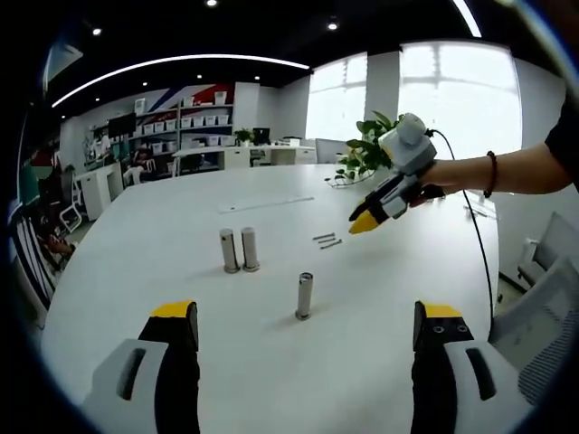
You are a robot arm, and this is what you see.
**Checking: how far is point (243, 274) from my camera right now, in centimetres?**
26.9 cm

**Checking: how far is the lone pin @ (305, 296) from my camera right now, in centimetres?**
18.8 cm

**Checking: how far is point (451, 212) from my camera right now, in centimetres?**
62.5 cm

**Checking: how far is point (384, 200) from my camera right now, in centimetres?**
26.3 cm

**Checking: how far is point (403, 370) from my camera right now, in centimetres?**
13.2 cm

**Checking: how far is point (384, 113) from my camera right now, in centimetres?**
245.8 cm

